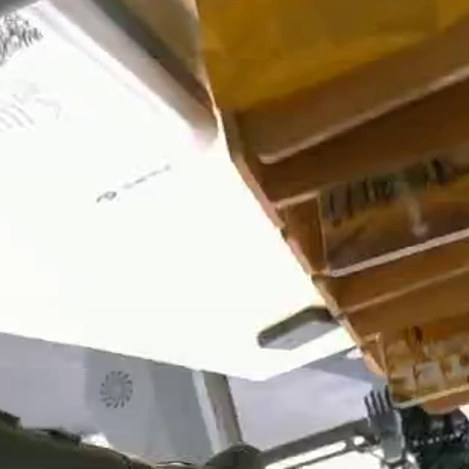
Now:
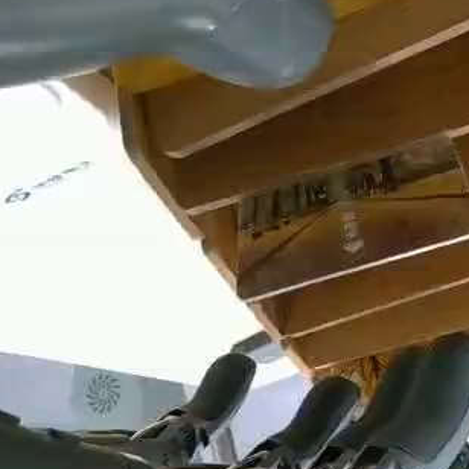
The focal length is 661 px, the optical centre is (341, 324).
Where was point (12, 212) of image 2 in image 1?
[98, 211]
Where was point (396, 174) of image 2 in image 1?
[447, 171]
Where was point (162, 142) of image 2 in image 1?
[257, 151]
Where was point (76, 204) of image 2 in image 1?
[151, 203]
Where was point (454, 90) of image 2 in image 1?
out of view
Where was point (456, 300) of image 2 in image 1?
out of view
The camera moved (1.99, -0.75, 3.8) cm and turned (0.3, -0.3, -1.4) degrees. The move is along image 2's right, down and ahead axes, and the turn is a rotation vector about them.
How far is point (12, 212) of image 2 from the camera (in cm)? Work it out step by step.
In image 1: (98, 211)
Lens distortion: small
With the camera's turn undone = (98, 211) rotated by (-0.3, 0.3, 1.4) degrees = (105, 209)
Shift in x = 105 − 12 = 93 px
Pixels from centre = 105 − 341 = -236 px
Depth = (focal length × move right − pixels from centre × move ahead) ÷ shift = (661 × 1.99 − (-236) × 3.8) ÷ 93 = (1315.39 − (-896.8)) ÷ 93 = 2212.19 ÷ 93 = 23.8 cm
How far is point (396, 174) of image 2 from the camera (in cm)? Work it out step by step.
In image 1: (447, 171)
Lens distortion: small
With the camera's turn undone = (447, 171) rotated by (-0.3, 0.3, 1.4) degrees = (454, 177)
Shift in x = 454 − 396 = 58 px
Pixels from centre = 454 − 341 = 113 px
Depth = (focal length × move right − pixels from centre × move ahead) ÷ shift = (661 × 1.99 − 113 × 3.8) ÷ 58 = (1315.39 − 429.4) ÷ 58 = 885.99 ÷ 58 = 15.3 cm
